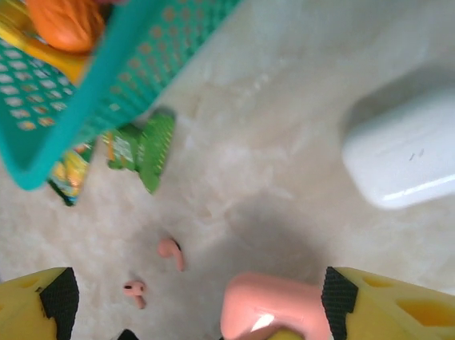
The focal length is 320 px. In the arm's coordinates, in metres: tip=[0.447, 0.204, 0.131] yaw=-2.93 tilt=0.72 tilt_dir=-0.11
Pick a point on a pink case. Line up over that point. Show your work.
Pink case: at (264, 304)
Where the gripper would land: (331, 187)
Error right in the picture ~ -0.014 m
Error up in the picture ~ -0.056 m
Picture right, in the arm's axes = (cos(yaw), sin(yaw)) = (cos(-2.93), sin(-2.93)) = (-0.978, -0.210)
Picture up, in the arm's axes = (-sin(yaw), cos(yaw)) = (0.210, -0.978)
Move = error right * picture right + error up * picture up = -0.014 * (-0.978, -0.210) + (-0.056) * (0.210, -0.978) = (0.002, 0.058) m
New position = tip + move = (0.447, 0.204) + (0.002, 0.058) = (0.449, 0.262) m
Length of the move = sqrt(0.002**2 + 0.058**2) = 0.058 m
Lined up to begin with (within 0.02 m)? 0.058 >= 0.02, so no
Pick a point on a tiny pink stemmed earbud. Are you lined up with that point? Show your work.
Tiny pink stemmed earbud: at (169, 248)
Where the gripper would land: (331, 187)
Error right in the picture ~ -0.123 m
Error up in the picture ~ -0.078 m
Picture right, in the arm's axes = (cos(yaw), sin(yaw)) = (cos(-2.93), sin(-2.93)) = (-0.978, -0.210)
Picture up, in the arm's axes = (-sin(yaw), cos(yaw)) = (0.210, -0.978)
Move = error right * picture right + error up * picture up = -0.123 * (-0.978, -0.210) + (-0.078) * (0.210, -0.978) = (0.104, 0.102) m
New position = tip + move = (0.447, 0.204) + (0.104, 0.102) = (0.551, 0.306) m
Length of the move = sqrt(0.104**2 + 0.102**2) = 0.146 m
Lined up (within 0.02 m)? 0.146 >= 0.02, so no
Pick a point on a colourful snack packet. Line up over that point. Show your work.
Colourful snack packet: at (66, 179)
Where the gripper would land: (331, 187)
Error right in the picture ~ -0.259 m
Error up in the picture ~ -0.038 m, after correcting for the viewing angle (in raw pixels, the point is above the landing spot)
Picture right, in the arm's axes = (cos(yaw), sin(yaw)) = (cos(-2.93), sin(-2.93)) = (-0.978, -0.210)
Picture up, in the arm's axes = (-sin(yaw), cos(yaw)) = (0.210, -0.978)
Move = error right * picture right + error up * picture up = -0.259 * (-0.978, -0.210) + (-0.038) * (0.210, -0.978) = (0.245, 0.092) m
New position = tip + move = (0.447, 0.204) + (0.245, 0.092) = (0.692, 0.296) m
Length of the move = sqrt(0.245**2 + 0.092**2) = 0.262 m
Lined up to begin with (within 0.02 m)? 0.262 >= 0.02, so no
